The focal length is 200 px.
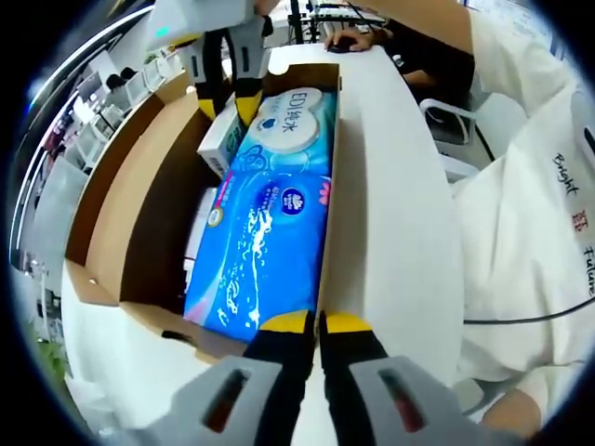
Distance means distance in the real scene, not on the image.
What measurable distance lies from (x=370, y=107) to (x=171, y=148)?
0.928 feet

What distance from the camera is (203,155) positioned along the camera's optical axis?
0.166 metres

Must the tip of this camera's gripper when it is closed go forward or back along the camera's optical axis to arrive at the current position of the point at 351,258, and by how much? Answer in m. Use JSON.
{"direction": "forward", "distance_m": 0.055}

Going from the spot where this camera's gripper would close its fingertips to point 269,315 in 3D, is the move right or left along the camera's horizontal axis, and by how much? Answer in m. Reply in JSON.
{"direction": "left", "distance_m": 0.024}

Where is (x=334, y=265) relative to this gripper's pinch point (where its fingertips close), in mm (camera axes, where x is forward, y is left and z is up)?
(55, -24, 14)

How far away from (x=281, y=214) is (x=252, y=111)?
0.400 ft

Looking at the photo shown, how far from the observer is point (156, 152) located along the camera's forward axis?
146 millimetres

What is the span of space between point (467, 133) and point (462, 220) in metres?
0.962

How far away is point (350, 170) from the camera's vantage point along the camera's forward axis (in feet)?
0.711

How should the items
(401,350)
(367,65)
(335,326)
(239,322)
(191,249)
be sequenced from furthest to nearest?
1. (367,65)
2. (191,249)
3. (401,350)
4. (239,322)
5. (335,326)

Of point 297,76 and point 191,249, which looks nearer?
point 191,249

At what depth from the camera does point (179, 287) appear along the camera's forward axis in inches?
6.02

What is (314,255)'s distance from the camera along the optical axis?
0.427ft

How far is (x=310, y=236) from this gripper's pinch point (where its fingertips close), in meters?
0.044

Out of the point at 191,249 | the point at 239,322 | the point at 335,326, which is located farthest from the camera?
the point at 191,249

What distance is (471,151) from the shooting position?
0.714m

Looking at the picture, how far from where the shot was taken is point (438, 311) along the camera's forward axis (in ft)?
0.490

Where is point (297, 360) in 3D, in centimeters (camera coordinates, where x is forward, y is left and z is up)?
(6.0, 0.5, -5.0)

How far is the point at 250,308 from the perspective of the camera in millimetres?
116

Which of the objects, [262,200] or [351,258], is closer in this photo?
[262,200]

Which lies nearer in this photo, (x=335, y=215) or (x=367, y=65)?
(x=335, y=215)

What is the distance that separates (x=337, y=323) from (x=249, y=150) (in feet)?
0.545

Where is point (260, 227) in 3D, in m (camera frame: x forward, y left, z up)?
(0.134, 0.035, -0.001)

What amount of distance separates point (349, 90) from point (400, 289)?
326 mm

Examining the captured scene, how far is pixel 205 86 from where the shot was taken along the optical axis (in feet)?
0.469

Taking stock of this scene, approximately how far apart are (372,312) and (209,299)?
0.136 metres

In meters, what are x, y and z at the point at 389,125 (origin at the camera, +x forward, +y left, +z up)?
(0.242, -0.113, 0.145)
